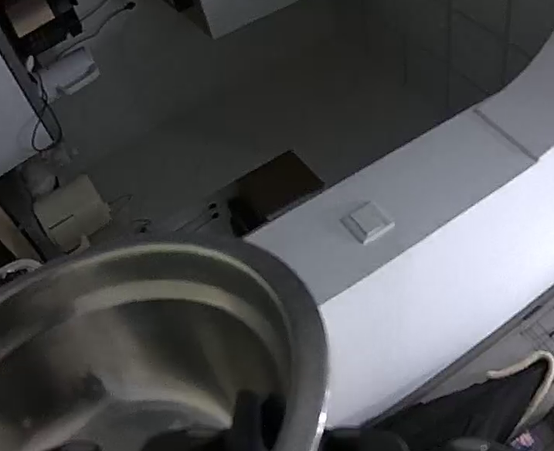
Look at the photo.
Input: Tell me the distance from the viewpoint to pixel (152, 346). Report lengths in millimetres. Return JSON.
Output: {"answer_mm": 172}
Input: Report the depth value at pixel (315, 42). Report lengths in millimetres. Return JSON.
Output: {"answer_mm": 2874}
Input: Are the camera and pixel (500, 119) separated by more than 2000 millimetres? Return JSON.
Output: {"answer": false}
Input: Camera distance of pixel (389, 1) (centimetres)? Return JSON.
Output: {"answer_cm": 232.9}
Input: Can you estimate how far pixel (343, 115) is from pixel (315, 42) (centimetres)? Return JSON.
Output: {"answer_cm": 50.7}
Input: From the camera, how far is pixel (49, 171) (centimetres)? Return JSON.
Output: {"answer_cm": 214.8}
